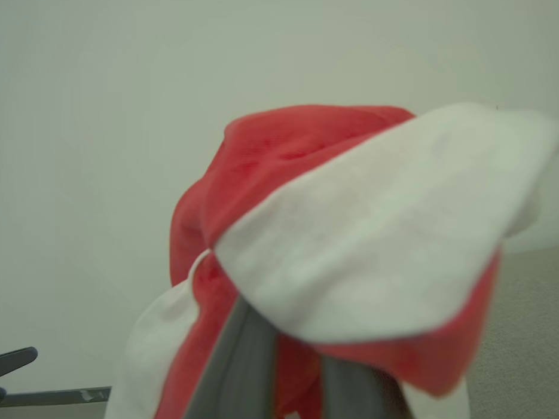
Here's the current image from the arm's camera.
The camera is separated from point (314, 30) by 0.476 m.
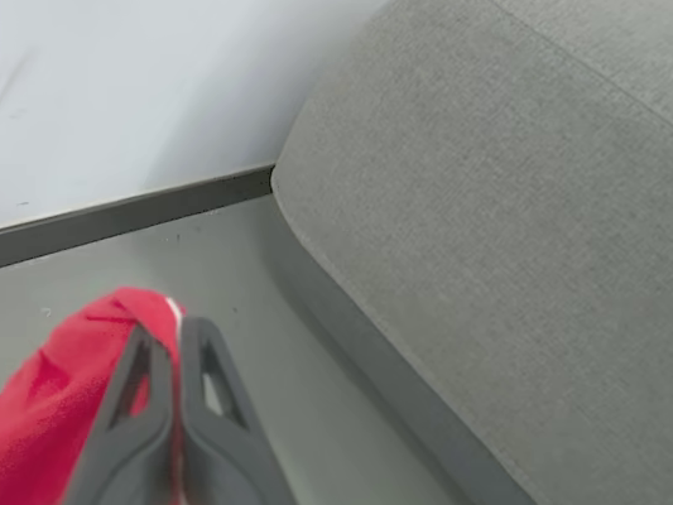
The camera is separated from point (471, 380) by 0.448 m.
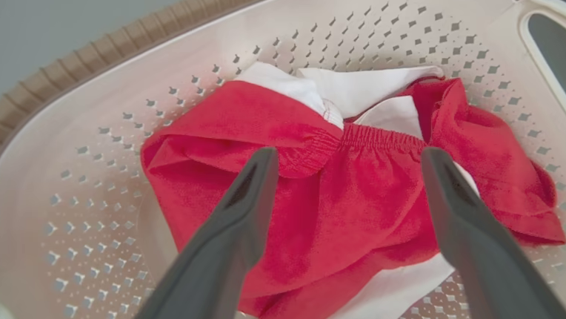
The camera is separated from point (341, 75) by 0.244 m.
